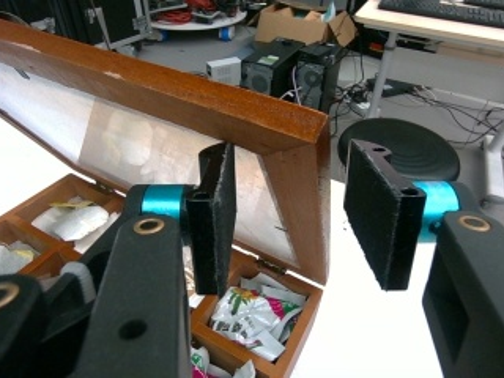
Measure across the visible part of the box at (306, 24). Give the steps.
Physical size ≈ 68.4 cm
Endpoints: (259, 22), (355, 27)
Size in pixels = √((355 - 259)² + (27 - 22)²) = 96 px
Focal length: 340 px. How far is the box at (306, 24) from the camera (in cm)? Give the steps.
Distance = focal length · physical size / size in pixels = 340 · 68.4 / 96 = 242.3 cm
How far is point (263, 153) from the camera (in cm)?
11.4
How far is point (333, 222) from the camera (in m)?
0.365
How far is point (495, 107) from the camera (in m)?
2.047
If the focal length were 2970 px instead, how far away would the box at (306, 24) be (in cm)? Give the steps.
Distance = focal length · physical size / size in pixels = 2970 · 68.4 / 96 = 2116.1 cm
